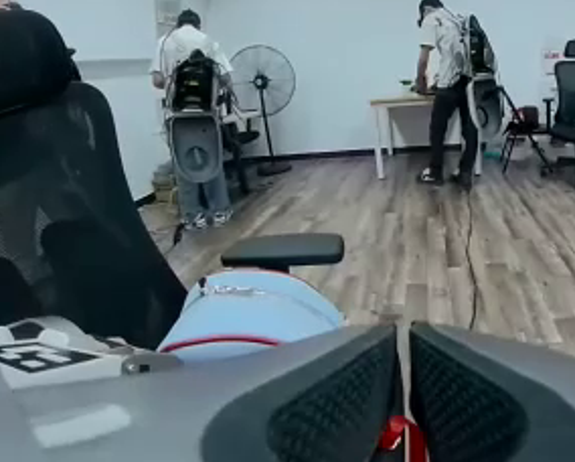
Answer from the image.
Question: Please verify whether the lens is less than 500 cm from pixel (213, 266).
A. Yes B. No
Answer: A

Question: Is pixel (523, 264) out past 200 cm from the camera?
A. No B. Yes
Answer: A

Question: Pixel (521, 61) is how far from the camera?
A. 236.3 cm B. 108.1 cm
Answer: A

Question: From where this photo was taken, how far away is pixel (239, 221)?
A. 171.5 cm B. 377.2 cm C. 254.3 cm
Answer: C

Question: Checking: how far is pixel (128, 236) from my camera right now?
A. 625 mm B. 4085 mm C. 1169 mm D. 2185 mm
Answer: A

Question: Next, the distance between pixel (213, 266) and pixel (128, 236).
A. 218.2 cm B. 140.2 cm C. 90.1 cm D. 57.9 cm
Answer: B

